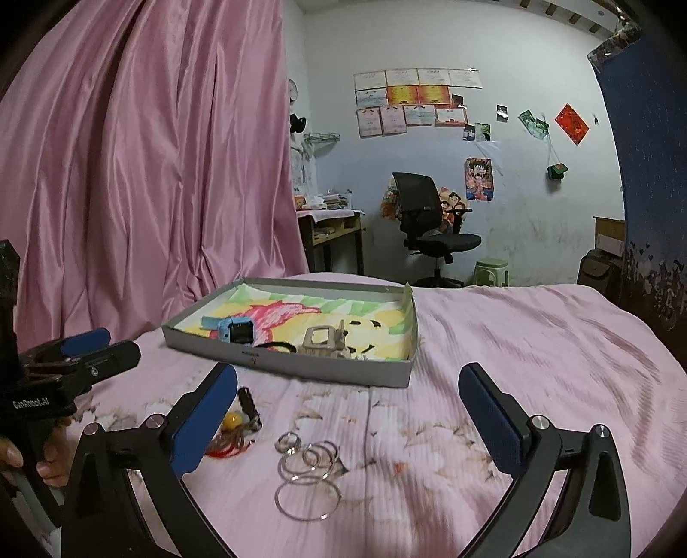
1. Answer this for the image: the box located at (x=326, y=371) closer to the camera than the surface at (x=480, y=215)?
yep
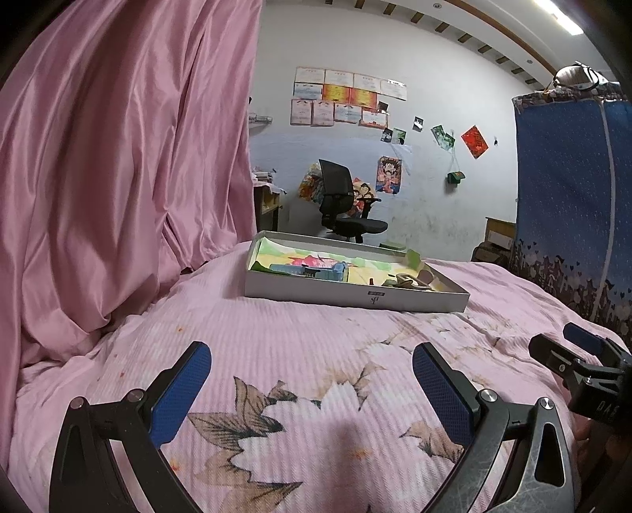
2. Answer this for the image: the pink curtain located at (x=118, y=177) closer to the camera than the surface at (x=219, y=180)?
yep
